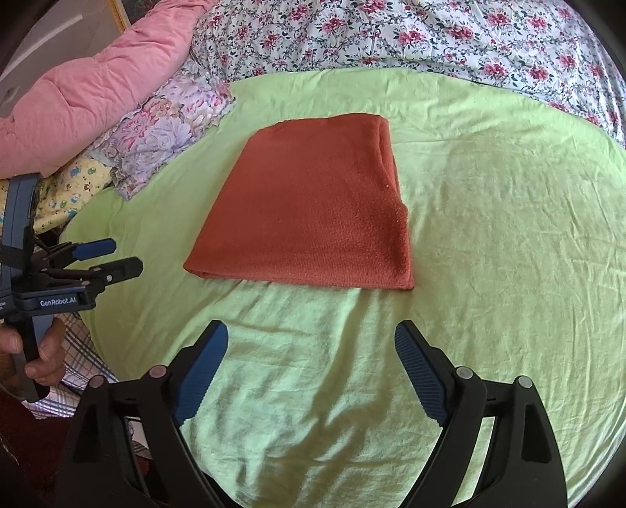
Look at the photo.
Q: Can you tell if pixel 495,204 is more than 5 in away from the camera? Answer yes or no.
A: Yes
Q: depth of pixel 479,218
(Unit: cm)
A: 21.7 cm or so.
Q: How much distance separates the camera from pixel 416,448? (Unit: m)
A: Around 0.115 m.
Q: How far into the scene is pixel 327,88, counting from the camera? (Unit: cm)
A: The camera is 44.6 cm from pixel 327,88.
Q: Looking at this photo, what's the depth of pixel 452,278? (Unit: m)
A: Looks like 0.189 m.
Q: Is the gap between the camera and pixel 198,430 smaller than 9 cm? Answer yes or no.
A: No
